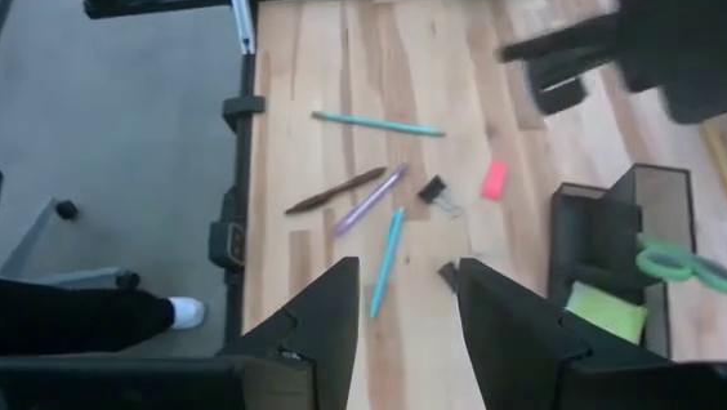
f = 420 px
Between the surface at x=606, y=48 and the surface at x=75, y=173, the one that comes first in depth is the surface at x=606, y=48.
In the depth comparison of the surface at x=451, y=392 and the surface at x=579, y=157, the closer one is the surface at x=451, y=392.
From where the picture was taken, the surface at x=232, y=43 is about 1.790 m away.
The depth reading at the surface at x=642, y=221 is 0.483 m.
